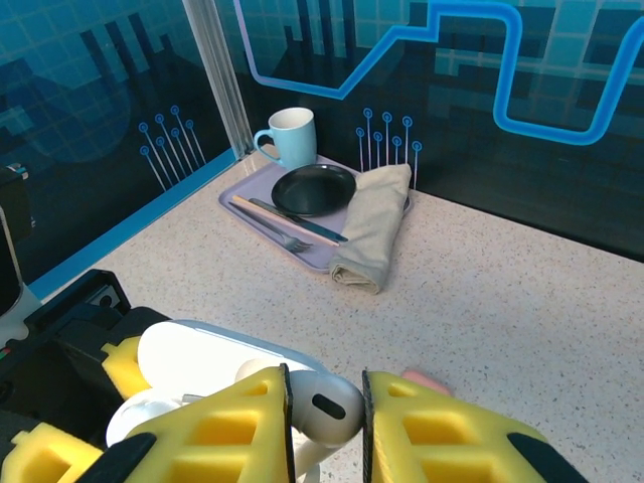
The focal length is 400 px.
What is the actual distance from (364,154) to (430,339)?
37.4cm

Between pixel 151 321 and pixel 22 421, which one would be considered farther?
pixel 151 321

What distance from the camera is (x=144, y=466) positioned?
5.4 centimetres

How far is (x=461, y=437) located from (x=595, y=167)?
550mm

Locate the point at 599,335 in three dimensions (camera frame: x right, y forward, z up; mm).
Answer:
(321, 454, -105)

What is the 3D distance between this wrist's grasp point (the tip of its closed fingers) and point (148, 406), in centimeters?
5.0

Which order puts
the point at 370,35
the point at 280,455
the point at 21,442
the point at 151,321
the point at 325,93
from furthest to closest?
1. the point at 325,93
2. the point at 370,35
3. the point at 151,321
4. the point at 21,442
5. the point at 280,455

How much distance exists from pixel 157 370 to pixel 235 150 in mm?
853

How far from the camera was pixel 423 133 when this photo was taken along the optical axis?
61.9 cm

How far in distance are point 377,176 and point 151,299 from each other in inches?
16.26

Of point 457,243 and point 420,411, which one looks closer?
point 420,411

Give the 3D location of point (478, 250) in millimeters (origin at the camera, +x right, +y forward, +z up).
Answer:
(227, 575, -7)

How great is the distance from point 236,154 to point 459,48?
557mm

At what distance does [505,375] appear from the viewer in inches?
17.13

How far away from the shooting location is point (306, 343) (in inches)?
19.64

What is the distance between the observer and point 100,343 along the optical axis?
12.8 cm

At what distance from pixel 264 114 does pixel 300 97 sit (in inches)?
4.97

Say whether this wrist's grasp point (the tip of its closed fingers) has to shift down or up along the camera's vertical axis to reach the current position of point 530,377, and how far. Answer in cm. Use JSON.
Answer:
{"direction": "down", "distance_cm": 11.1}

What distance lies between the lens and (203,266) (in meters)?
0.63

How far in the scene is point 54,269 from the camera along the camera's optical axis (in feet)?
2.25

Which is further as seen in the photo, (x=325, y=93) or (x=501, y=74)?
(x=325, y=93)

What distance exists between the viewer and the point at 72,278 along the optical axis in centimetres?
65.3

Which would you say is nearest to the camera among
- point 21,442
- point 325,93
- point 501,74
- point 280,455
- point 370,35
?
point 280,455

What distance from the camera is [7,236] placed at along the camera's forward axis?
0.10 m

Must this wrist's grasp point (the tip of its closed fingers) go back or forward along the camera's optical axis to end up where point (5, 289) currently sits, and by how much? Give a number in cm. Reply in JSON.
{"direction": "forward", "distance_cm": 2.1}

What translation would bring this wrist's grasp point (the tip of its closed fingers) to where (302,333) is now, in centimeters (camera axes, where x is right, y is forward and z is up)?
(-2.9, 41.8, -7.9)

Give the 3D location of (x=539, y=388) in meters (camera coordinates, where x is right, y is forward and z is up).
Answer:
(0.233, 0.419, -0.154)
